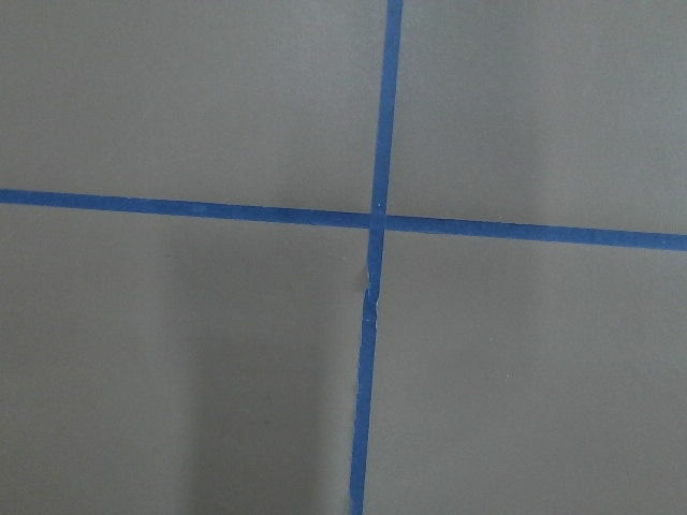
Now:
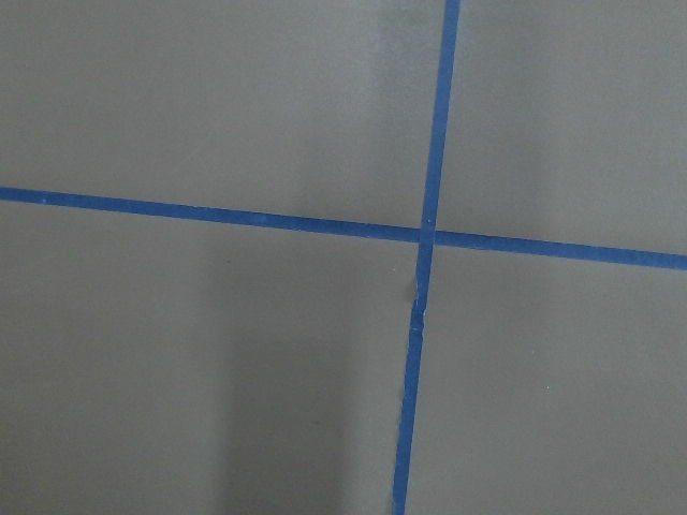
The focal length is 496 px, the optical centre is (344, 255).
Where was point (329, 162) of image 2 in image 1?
[271, 145]
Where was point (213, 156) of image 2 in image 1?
[146, 142]
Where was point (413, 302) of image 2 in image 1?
[365, 291]
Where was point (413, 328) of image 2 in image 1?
[366, 319]
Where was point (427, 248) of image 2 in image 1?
[378, 234]
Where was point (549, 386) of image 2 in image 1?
[509, 375]
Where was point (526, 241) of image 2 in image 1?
[482, 223]
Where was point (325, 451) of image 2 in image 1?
[278, 451]
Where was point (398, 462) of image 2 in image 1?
[355, 460]
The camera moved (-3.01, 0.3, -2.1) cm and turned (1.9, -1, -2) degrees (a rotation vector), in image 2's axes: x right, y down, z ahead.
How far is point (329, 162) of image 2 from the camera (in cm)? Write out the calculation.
Same point in image 1: (271, 145)
Lens distortion: small
Without the rotation = (271, 145) rotated by (-1.9, 1, 2) degrees = (284, 160)
Shift in x = 284 - 329 = -45 px
Pixels from centre = 284 - 344 = -60 px
Depth = (focal length * move right - pixels from centre * move ahead) / shift = (496 * (-3.01) - (-60) * (-2.1)) / (-45) = (-1492.96 - 126) / (-45) = -1618.96 / (-45) = 36.0 cm
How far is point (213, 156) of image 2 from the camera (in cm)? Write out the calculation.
Same point in image 1: (146, 142)
Lens distortion: small
Without the rotation = (146, 142) rotated by (-1.9, 1, 2) degrees = (161, 153)
Shift in x = 161 - 213 = -52 px
Pixels from centre = 161 - 344 = -183 px
Depth = (focal length * move right - pixels from centre * move ahead) / shift = (496 * (-3.01) - (-183) * (-2.1)) / (-52) = (-1492.96 - 384.3) / (-52) = -1877.26 / (-52) = 36.1 cm
